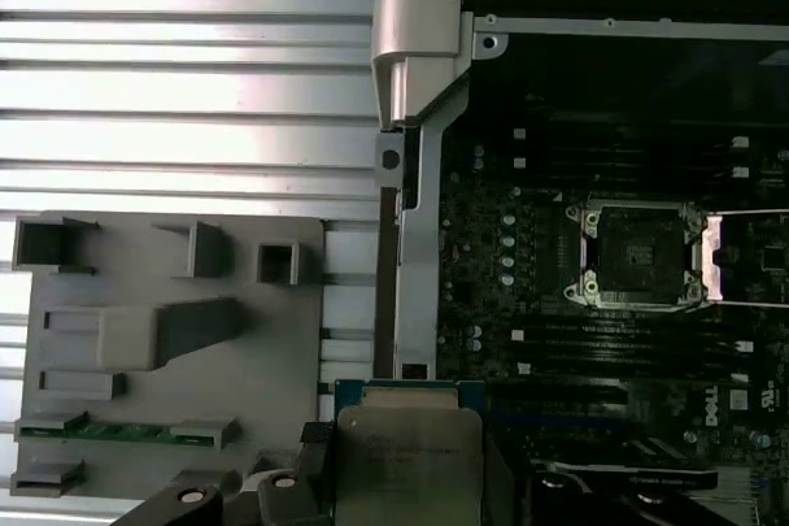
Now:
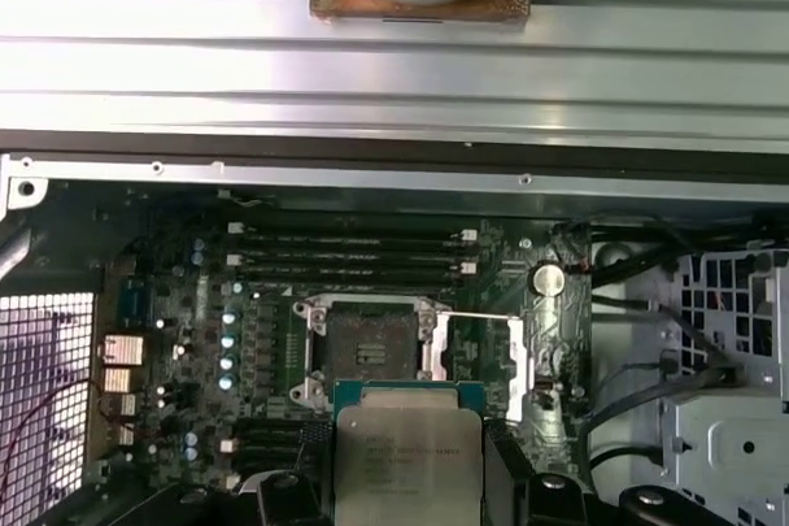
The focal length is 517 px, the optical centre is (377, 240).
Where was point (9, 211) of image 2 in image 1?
[473, 61]
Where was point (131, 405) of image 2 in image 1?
hidden
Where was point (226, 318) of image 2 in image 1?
[506, 220]
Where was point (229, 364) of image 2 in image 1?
[511, 262]
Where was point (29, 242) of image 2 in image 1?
[467, 98]
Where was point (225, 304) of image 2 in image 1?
[500, 208]
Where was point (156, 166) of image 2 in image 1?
[609, 22]
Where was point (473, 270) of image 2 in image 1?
[745, 174]
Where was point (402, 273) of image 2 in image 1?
[667, 181]
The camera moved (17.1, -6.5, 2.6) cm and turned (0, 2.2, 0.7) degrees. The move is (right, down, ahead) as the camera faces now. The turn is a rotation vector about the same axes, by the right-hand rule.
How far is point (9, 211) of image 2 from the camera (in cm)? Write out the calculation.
In image 1: (473, 61)
Lens distortion: small
Without the rotation = (473, 61) rotated by (0, -2.2, -0.7) degrees = (450, 61)
Disparity in x = 450 - 9 = 441 px
Pixels from centre = 450 - 377 = 73 px
Depth = (focal length * move right - pixels from centre * move ahead) / disparity = (517 * 17.1 - 73 * 2.6) / 441 = (8840.7 - 189.8) / 441 = 8650.9 / 441 = 19.6 cm
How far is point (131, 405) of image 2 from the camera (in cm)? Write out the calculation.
In image 1: hidden, so can't triangulate
Estimated depth ≈ 31.7 cm
